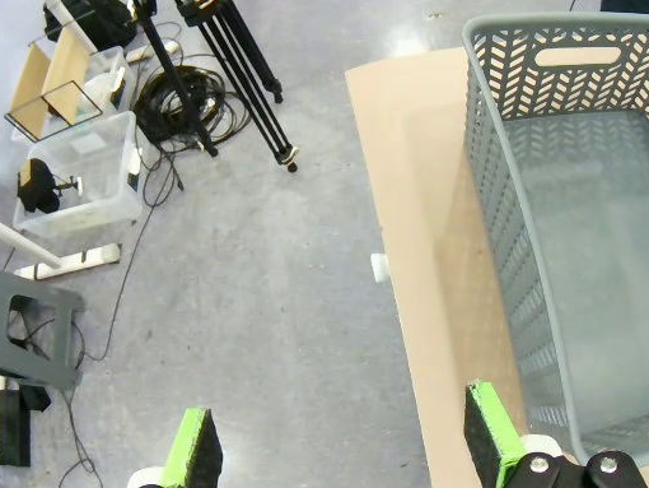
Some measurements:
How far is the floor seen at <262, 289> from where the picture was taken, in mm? 1336mm, roughly.
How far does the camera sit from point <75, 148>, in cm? Roughly 160.6cm from the viewpoint.
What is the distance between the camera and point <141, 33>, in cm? Around 193.6cm.
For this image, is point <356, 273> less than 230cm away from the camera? Yes
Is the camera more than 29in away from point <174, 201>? Yes
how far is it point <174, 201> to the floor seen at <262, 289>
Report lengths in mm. Best guess: 464mm.
